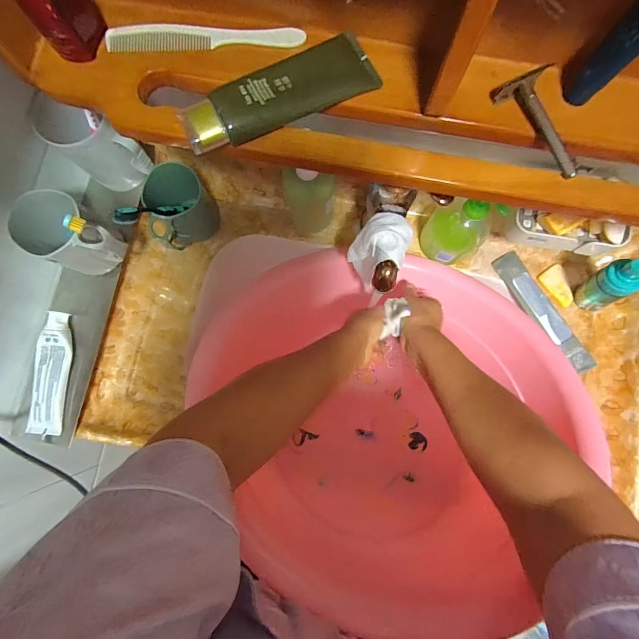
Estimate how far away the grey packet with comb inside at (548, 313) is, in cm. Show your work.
Opposite edges: (500, 256), (584, 372)
Real size ≈ 23.4 cm
Apparent size = √((584 - 500)² + (372 - 256)²) = 143 px
Focal length ≈ 330 px
Depth = focal length × real size / apparent size = 330 × 23.4 / 143 = 54.0 cm
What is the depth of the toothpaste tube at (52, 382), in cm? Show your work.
Opposite edges: (60, 312), (42, 438)
Real size ≈ 18.3 cm
Apparent size = √((60 - 42)² + (438 - 312)²) = 127 px
Depth = focal length × real size / apparent size = 330 × 18.3 / 127 = 47.6 cm
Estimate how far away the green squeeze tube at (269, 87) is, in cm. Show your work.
Opposite edges: (185, 130), (368, 56)
Real size ≈ 16.4 cm
Apparent size = √((368 - 185)² + (130 - 56)²) = 197 px
Depth = focal length × real size / apparent size = 330 × 16.4 / 197 = 27.5 cm
